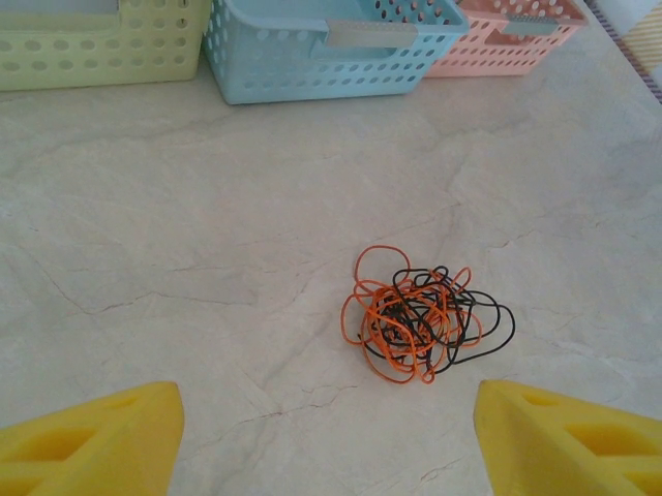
gripper left of the pink basket at (513,33)? Reply YES or NO.
=> YES
Is my hand over to the right of the blue basket at (274,51)? Reply YES or NO.
=> YES
Moving the grey strip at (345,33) toward the pink basket at (513,33): is that a move to the left or to the right in this view?
=> Right
Can you tell me whether the gripper should move up or down in the image to get away from the pink basket at (513,33)?
=> Down
